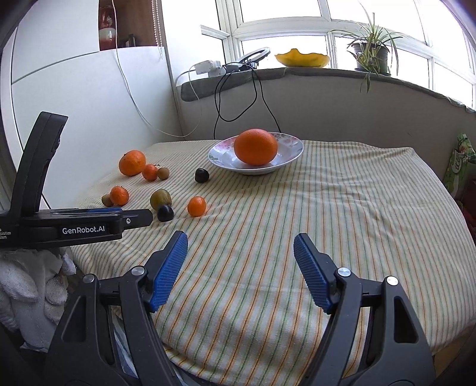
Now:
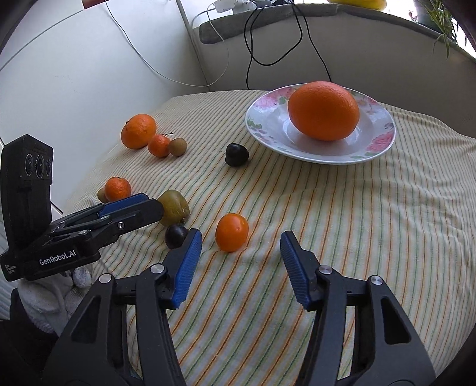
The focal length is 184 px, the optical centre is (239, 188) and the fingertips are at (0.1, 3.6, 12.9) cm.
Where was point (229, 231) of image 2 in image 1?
[194, 203]
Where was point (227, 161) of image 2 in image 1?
[196, 179]
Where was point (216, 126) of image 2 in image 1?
[190, 162]
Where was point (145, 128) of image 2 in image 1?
[138, 160]
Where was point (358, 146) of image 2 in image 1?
[277, 164]
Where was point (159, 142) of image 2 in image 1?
[150, 169]
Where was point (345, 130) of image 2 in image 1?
[269, 156]
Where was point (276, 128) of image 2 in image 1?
[227, 160]
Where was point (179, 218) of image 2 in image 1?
[166, 203]
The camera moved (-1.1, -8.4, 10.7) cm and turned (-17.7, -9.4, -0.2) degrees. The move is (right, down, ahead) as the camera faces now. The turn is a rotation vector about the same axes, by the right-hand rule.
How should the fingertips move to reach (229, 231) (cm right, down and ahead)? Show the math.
Match in image 1: (194, 203)
Lens distortion: small
Without the rotation = (194, 203) rotated by (17.7, 9.4, 0.2) degrees = (225, 146)
Disparity in y = 146 − 231 = -85 px
Pixels from centre = 146 − 188 = -42 px
Depth = (focal length × move down − pixels from centre × move ahead) / disparity = (184 × (-8.4) − (-42) × 10.7) / (-85) = (-1545.6 − (-449.4)) / (-85) = -1096.2 / (-85) = 12.9 cm
Right of the camera = (x − centre x) × depth / focal length = (229 − 239) × 12.9 / 184 = -0.7 cm
Down from the camera = (y − centre y) × depth / focal length = (231 − 188) × 12.9 / 184 = 3.0 cm
Offset = (right, down, depth) − fingertips = (-0.7, 3.0, 12.9) − (0.1, 3.6, 12.9) = (-0.8, -0.6, 0.0) cm
Between the fingers? yes
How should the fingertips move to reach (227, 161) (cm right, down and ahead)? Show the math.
Match in image 1: (196, 179)
Lens distortion: small
Without the rotation = (196, 179) rotated by (17.7, 9.4, 0.2) degrees = (226, 120)
Disparity in y = 120 − 161 = -41 px
Pixels from centre = 120 − 188 = -68 px
Depth = (focal length × move down − pixels from centre × move ahead) / disparity = (184 × (-8.4) − (-68) × 10.7) / (-41) = (-1545.6 − (-727.6)) / (-41) = -818 / (-41) = 20.0 cm
Right of the camera = (x − centre x) × depth / focal length = (227 − 239) × 20.0 / 184 = -1.3 cm
Down from the camera = (y − centre y) × depth / focal length = (161 − 188) × 20.0 / 184 = -2.9 cm
Offset = (right, down, depth) − fingertips = (-1.3, -2.9, 20.0) − (0.1, 3.6, 12.9) = (-1.4, -6.5, 7.1) cm
Between the fingers? no
